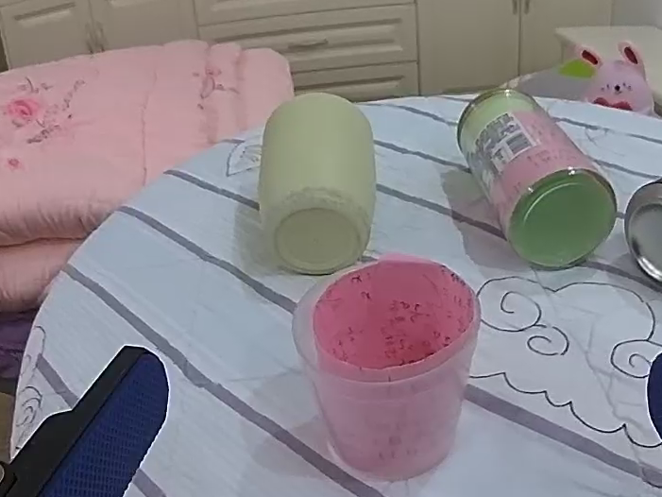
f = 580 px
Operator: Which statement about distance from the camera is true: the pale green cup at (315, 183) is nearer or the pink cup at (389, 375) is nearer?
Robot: The pink cup is nearer.
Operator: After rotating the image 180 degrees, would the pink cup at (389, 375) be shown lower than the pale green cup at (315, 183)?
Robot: No.
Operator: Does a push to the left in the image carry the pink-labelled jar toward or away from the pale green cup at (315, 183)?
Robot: Toward.
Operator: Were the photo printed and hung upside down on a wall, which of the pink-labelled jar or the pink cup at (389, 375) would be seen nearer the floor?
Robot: The pink-labelled jar.
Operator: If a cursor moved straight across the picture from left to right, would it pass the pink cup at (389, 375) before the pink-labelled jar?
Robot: Yes.
